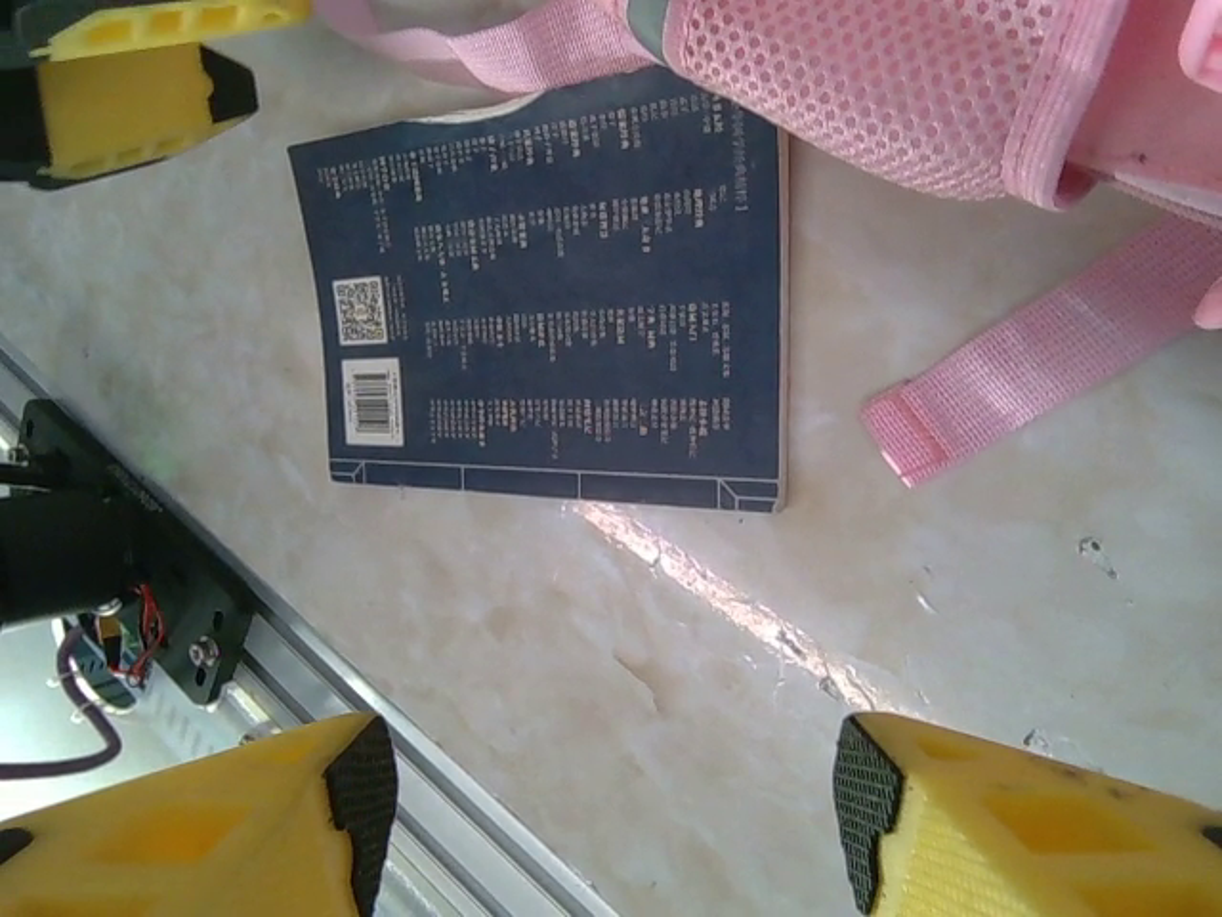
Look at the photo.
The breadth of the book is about 130 millimeters.
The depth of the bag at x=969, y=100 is 132 millimeters.
